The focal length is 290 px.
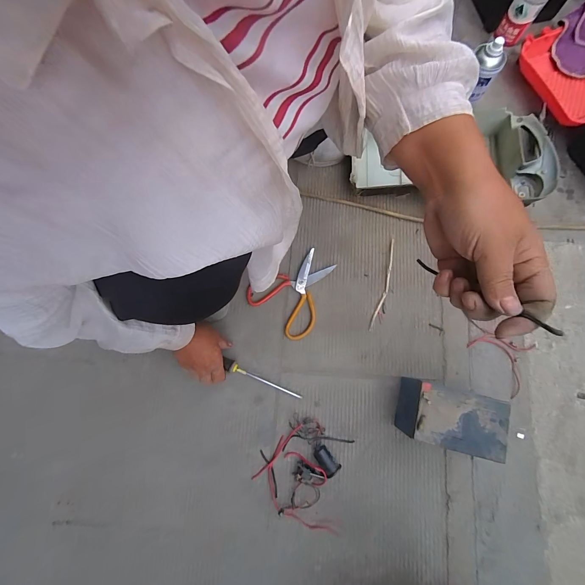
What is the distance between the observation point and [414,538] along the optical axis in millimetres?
537

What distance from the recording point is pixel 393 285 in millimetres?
630

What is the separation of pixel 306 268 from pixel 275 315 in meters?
0.123

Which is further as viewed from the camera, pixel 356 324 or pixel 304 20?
pixel 356 324

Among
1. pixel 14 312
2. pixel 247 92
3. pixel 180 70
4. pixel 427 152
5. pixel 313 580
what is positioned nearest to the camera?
pixel 180 70

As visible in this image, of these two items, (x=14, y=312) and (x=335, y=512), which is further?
(x=335, y=512)

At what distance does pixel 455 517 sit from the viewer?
21.31 inches

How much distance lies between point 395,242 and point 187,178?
55.9 cm

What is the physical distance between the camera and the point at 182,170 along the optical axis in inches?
6.99

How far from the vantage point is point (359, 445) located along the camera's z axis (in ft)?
1.859

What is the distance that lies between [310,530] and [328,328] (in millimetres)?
378

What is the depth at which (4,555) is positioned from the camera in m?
0.524

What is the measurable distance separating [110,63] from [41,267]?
11.4cm

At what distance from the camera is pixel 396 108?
0.859 ft

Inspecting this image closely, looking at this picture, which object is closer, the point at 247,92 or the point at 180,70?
the point at 180,70

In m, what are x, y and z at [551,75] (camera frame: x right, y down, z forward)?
(0.629, -0.527, 0.701)

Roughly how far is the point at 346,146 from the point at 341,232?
0.316 meters

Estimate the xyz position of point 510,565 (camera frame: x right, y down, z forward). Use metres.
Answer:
(0.395, 0.495, 0.523)

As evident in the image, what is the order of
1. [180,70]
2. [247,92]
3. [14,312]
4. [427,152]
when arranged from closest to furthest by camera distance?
[180,70] < [247,92] < [14,312] < [427,152]

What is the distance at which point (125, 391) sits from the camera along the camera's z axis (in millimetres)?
564

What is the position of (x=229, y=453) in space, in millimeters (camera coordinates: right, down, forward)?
(-124, 318, 569)

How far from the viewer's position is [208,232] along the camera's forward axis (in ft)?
0.673

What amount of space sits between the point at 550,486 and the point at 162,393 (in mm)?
765
